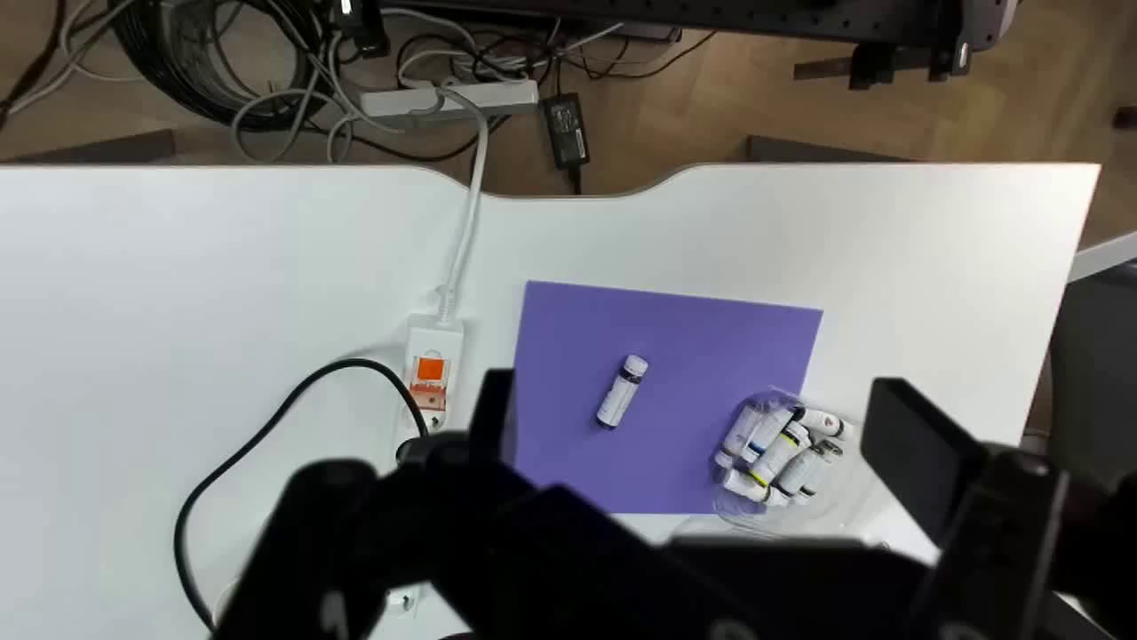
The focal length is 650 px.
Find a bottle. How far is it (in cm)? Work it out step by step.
Location: (625, 385)
Opposite edges: (603, 427), (639, 357)
Size in the image = √((639 - 603)² + (427 - 357)²) = 79 px
True size ≈ 8.1 cm
Depth = focal length · true size / size in the image = 650 · 8.1 / 79 = 66.6 cm
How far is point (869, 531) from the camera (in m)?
0.816
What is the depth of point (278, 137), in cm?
120.3
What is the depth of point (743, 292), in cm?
67.9
